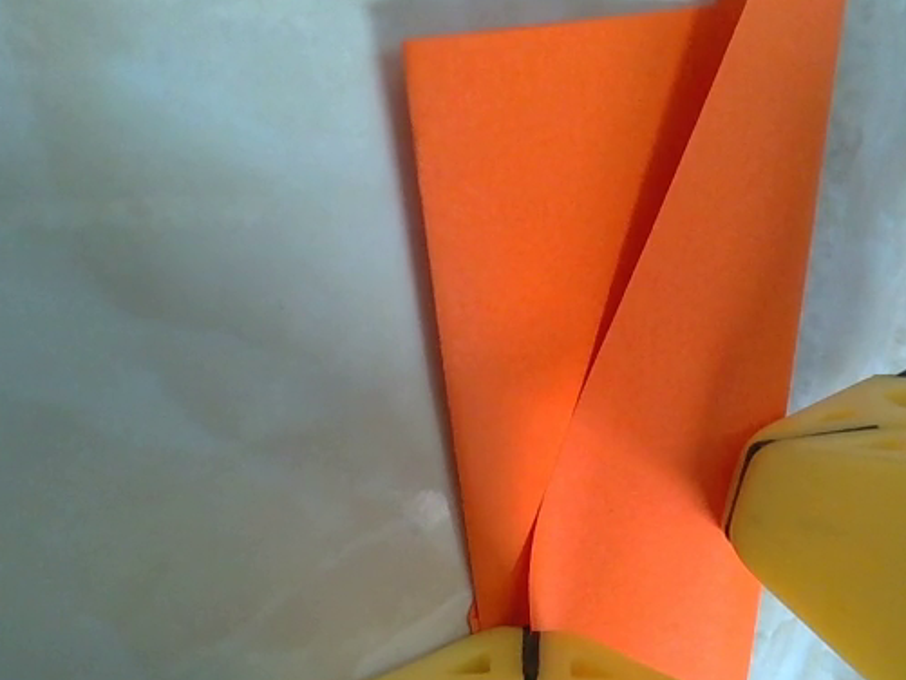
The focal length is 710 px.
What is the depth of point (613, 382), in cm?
9.0
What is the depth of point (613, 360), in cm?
8.9
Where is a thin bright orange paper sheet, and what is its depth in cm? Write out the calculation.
Position in the image: (619, 203)
Edge pixels: (539, 627), (626, 19)
Span in pixels = √((626 - 539)² + (627 - 19)²) = 614 px
Real span ≈ 7.3 cm
Depth = focal length × real span / span in pixels = 710 × 7.3 / 614 = 8.4 cm
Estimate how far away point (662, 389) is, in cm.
9.5
